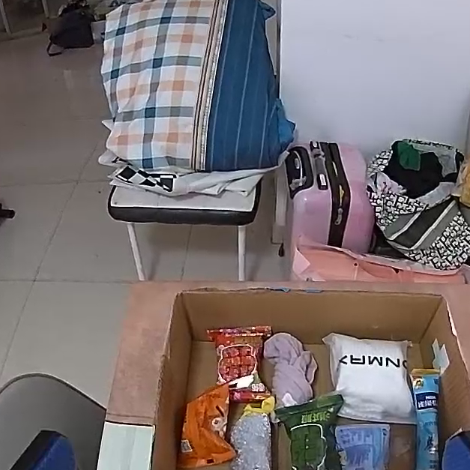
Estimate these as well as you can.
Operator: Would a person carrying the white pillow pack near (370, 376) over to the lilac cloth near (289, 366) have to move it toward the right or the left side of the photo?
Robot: left
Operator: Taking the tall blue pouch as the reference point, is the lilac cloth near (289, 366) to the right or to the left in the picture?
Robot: left
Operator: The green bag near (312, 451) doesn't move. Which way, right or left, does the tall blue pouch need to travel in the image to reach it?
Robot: left
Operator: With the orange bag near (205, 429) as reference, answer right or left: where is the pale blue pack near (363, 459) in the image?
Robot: right
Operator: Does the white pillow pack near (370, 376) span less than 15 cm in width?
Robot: Yes
